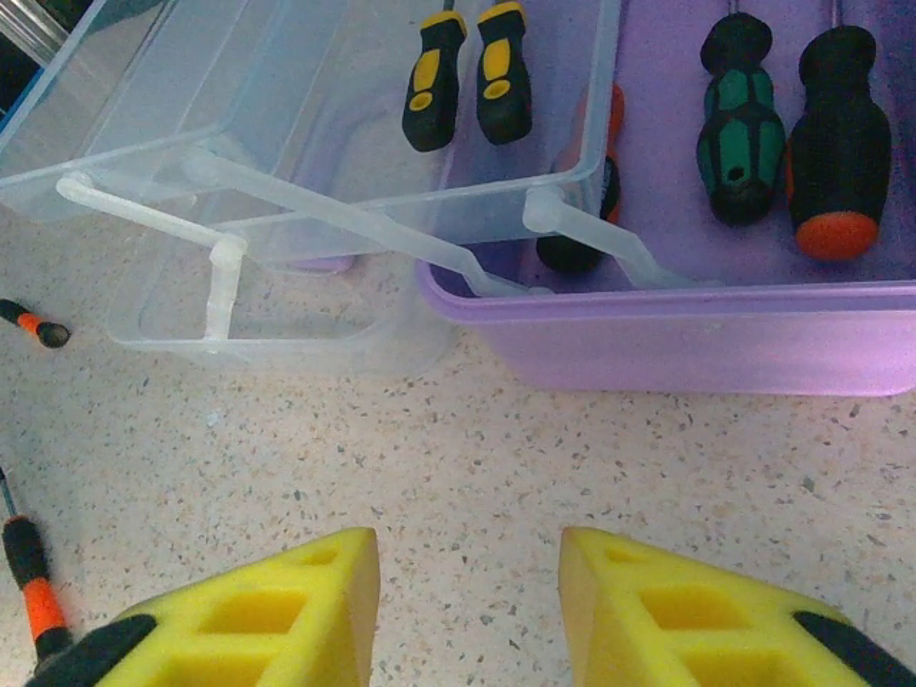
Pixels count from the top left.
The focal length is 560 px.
Query: Lateral alignment with the black-handled screwdriver located at (837, 175): which direction should the gripper move?
Result: right
Query: Should the green-handled screwdriver located at (742, 136) be moved right or left so that it lands in the horizontal middle of the photo?
Result: left
Query: If the camera-carrying gripper advances 0.09 m, do the fingertips stop short of the point even with the black-handled screwdriver located at (837, 175)? Reply YES or NO.
Result: YES.
